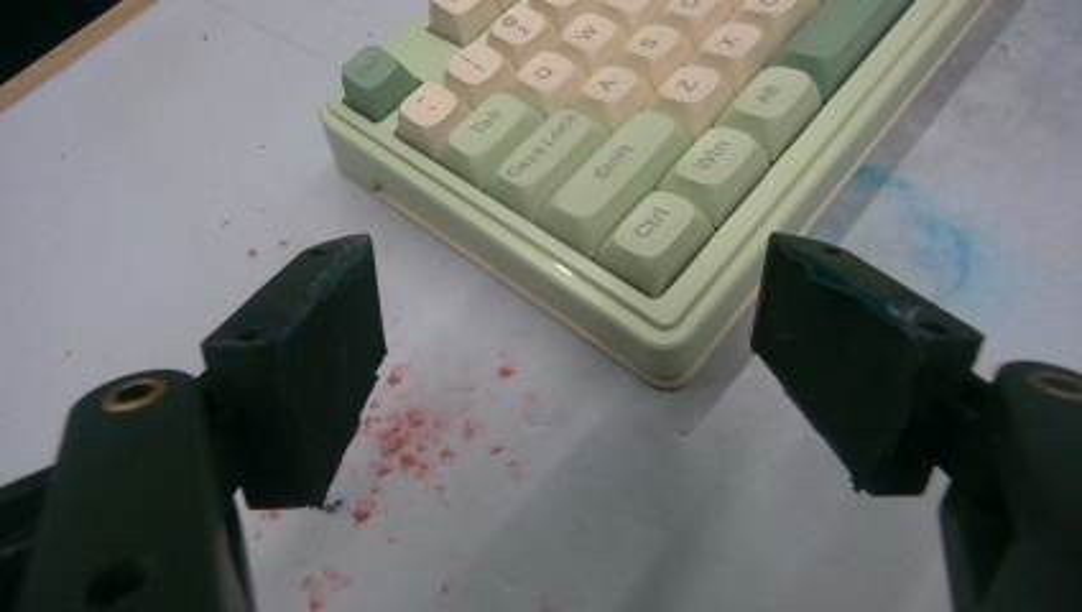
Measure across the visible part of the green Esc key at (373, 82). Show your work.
True span ~ 1.9 cm
Endpoints: (351, 105), (396, 60)
Span in the image = sqrt((396 - 351)**2 + (105 - 60)**2) = 64 px
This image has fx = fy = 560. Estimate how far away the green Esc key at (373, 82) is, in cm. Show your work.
Depth = focal length * true span / span in the image = 560 * 1.9 / 64 = 16.6 cm
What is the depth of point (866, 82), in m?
0.14
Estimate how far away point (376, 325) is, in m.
0.10
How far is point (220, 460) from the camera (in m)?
0.07
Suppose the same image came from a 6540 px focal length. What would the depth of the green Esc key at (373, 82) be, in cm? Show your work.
Depth = focal length * true span / span in the image = 6540 * 1.9 / 64 = 194.2 cm
